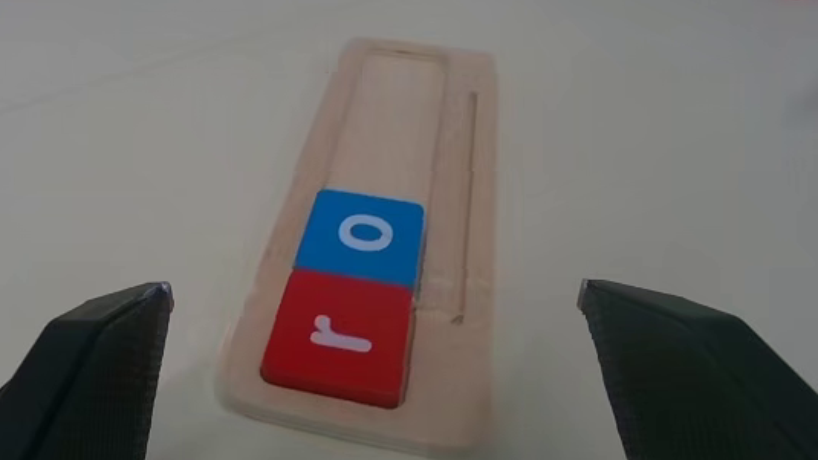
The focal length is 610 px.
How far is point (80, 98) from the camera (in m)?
0.222
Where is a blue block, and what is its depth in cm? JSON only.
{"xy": [361, 236], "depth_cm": 16.2}
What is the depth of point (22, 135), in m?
0.206
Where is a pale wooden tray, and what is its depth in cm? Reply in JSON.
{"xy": [405, 121], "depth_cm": 21.2}
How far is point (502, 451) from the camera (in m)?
0.132
